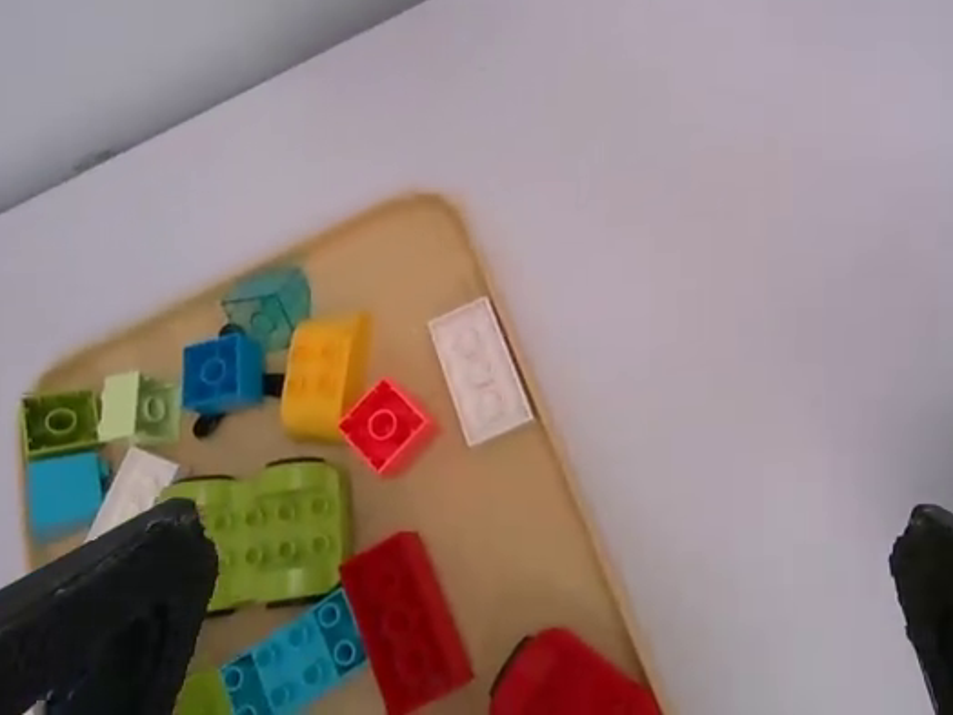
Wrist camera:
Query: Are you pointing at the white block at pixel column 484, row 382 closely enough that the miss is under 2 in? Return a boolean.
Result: False
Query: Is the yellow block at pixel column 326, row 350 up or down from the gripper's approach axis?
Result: down
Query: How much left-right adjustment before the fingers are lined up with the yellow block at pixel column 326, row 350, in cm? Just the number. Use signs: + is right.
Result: -11
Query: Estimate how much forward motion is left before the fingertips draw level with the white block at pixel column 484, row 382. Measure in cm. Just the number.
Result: 20
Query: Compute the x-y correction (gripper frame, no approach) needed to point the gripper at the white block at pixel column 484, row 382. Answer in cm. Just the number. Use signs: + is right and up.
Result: (-3, -11)
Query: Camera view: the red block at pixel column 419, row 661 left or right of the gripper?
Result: left
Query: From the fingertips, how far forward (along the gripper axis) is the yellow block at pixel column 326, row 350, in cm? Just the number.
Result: 22
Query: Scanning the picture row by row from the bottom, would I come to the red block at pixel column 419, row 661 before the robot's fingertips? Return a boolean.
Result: True
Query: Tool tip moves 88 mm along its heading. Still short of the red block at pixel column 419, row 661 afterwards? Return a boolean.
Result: True
